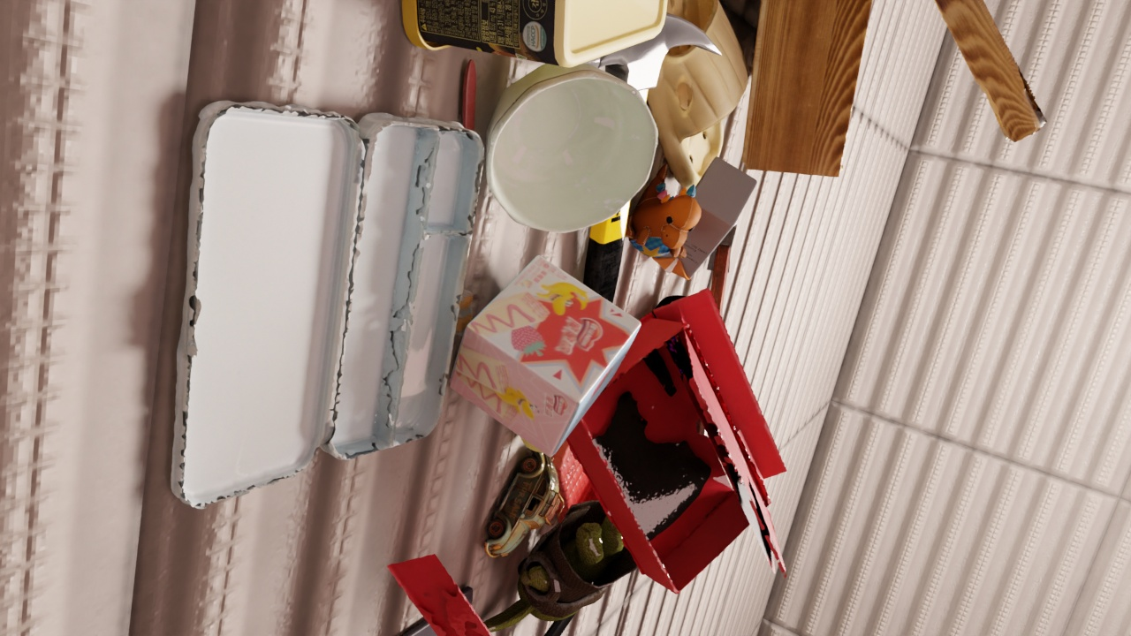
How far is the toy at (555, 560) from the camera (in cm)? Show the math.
Edges: (488, 630), (615, 526)
Actual size ≈ 15.7 cm
Size in pixels = √((615 − 488)² + (630 − 526)²) = 164 px
Focal length ≈ 810 px
Distance = focal length × actual size / size in pixels = 810 × 15.7 / 164 = 77.5 cm
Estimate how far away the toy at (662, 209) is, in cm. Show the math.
Edges: (692, 185), (651, 257)
Actual size ≈ 7.8 cm
Size in pixels = √((692 − 651)² + (257 − 185)²) = 83 px
Distance = focal length × actual size / size in pixels = 810 × 7.8 / 83 = 76.1 cm
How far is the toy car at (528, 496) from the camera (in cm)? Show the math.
Edges: (551, 457), (497, 558)
Actual size ≈ 10.4 cm
Size in pixels = √((551 − 497)² + (558 − 457)²) = 115 px
Distance = focal length × actual size / size in pixels = 810 × 10.4 / 115 = 73.3 cm
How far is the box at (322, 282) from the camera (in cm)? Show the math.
Edges: (227, 99), (227, 498)
Actual size ≈ 22.0 cm
Size in pixels = 498 − 99 = 399 px
Distance = focal length × actual size / size in pixels = 810 × 22.0 / 399 = 44.7 cm
